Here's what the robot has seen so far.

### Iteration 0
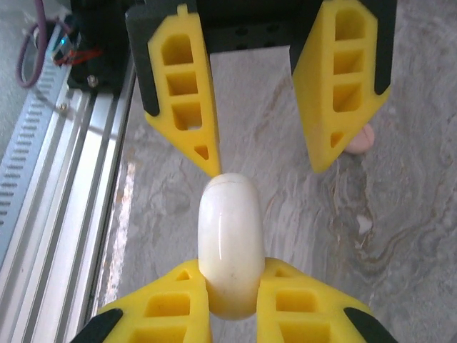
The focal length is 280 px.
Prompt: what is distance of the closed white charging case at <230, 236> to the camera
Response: Approximately 77 millimetres.

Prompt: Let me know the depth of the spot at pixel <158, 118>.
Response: Approximately 104 millimetres.

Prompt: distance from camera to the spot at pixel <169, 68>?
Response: Approximately 99 millimetres.


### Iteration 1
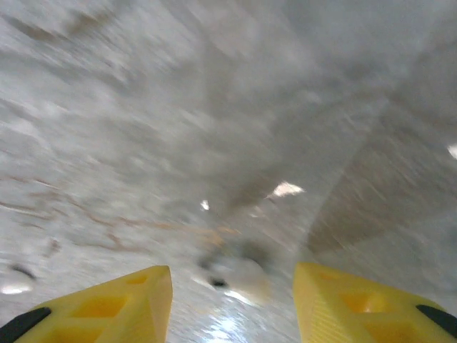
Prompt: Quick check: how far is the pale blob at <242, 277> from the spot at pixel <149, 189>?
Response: Approximately 48 millimetres.

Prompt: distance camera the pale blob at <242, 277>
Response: Approximately 105 millimetres.

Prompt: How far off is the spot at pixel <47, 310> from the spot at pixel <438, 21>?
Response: Approximately 104 millimetres.

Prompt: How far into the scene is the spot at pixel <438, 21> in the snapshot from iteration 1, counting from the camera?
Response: Approximately 54 millimetres.

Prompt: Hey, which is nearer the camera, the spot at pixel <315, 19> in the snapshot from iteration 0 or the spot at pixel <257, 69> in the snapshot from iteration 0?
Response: The spot at pixel <315, 19> in the snapshot from iteration 0.

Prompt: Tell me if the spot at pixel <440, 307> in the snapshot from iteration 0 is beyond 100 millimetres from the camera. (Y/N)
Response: Y.

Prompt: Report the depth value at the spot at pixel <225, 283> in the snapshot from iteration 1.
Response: Approximately 110 millimetres.

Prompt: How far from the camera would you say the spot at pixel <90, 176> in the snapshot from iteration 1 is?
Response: Approximately 111 millimetres.

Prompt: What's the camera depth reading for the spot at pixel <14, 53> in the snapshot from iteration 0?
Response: Approximately 391 millimetres.

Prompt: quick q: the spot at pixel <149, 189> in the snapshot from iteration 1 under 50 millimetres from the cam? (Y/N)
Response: N.

